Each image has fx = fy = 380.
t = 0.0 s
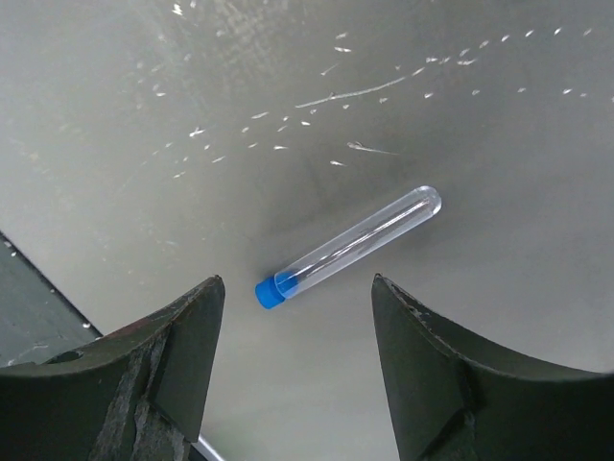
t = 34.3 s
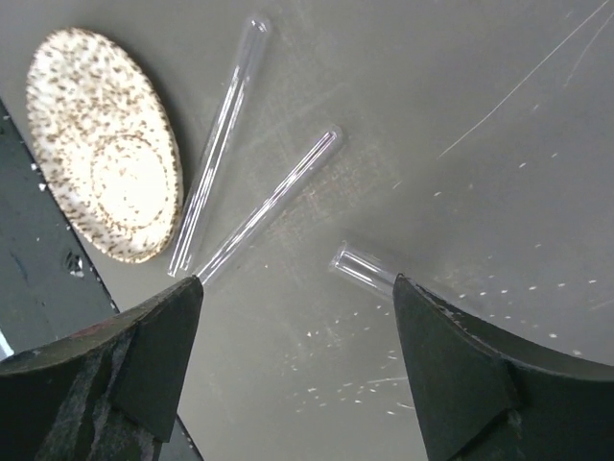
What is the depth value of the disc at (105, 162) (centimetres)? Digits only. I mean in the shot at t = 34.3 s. 27.2
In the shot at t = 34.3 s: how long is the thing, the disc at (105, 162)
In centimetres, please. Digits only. 17.3
